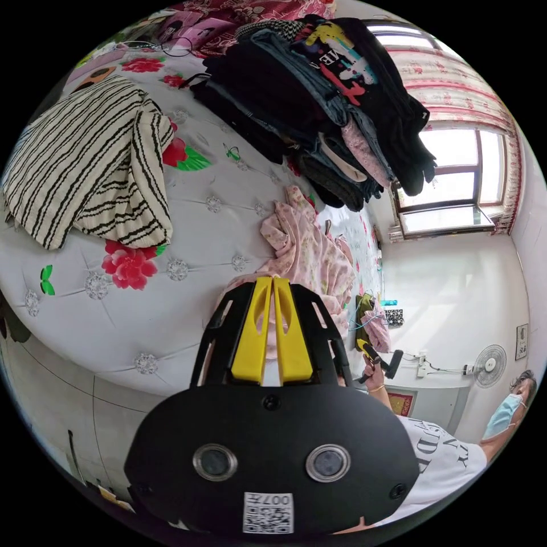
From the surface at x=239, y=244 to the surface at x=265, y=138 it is 0.362 m.
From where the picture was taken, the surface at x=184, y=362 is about 0.217 m away.
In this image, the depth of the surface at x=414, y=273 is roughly 1.933 m.
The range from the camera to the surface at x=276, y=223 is 0.401 m.
